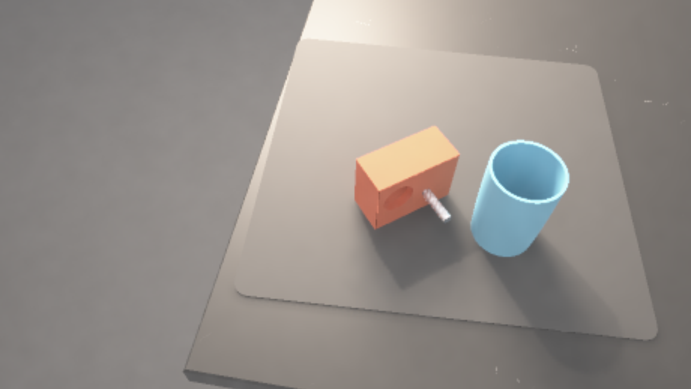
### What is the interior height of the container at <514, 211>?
roughly 0.09 metres

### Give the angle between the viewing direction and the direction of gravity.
roughly 35°

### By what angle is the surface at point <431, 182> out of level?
roughly 89°

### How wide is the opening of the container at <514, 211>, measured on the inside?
roughly 0.06 metres

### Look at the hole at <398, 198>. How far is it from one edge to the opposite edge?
roughly 0.03 metres

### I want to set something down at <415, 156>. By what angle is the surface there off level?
roughly 0°

